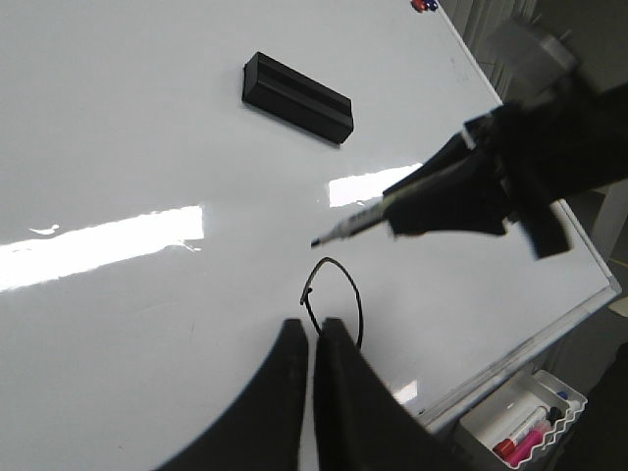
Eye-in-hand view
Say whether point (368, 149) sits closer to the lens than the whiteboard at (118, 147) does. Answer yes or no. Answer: no
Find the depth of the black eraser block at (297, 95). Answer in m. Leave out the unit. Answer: 0.482
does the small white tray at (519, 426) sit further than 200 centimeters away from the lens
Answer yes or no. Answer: no
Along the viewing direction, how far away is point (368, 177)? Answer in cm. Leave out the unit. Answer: 53.0
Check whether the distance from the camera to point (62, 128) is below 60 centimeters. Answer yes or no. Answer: yes
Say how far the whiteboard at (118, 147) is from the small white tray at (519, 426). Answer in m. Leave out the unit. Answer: 0.614
